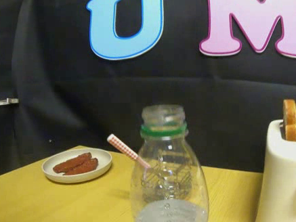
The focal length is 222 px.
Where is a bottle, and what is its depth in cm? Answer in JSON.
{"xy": [170, 204], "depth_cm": 12.7}
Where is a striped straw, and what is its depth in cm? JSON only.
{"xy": [126, 151], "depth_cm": 32.2}
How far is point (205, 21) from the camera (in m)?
0.51
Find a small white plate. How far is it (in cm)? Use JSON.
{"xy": [57, 176], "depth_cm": 46.2}
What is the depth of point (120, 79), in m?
0.65
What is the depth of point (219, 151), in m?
0.61
